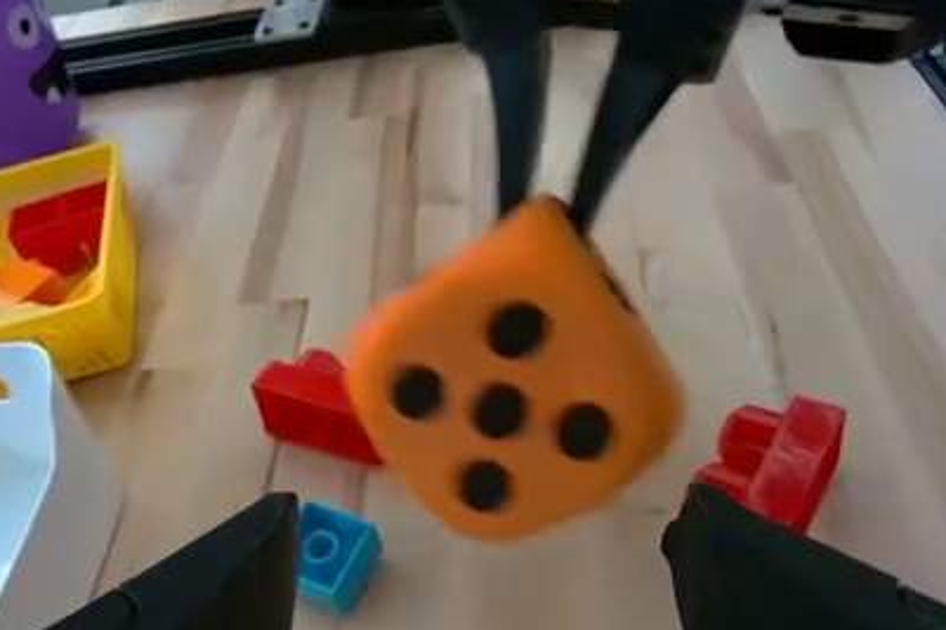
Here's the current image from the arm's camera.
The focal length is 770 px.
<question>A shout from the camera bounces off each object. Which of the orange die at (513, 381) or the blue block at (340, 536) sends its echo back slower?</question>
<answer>the blue block</answer>
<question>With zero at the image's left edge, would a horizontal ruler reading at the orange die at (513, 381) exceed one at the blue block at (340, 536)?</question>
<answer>yes</answer>
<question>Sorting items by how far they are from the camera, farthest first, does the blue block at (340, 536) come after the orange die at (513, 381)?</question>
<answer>no</answer>
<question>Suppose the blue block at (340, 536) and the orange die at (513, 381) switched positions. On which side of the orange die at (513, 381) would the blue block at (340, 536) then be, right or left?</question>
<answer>right</answer>
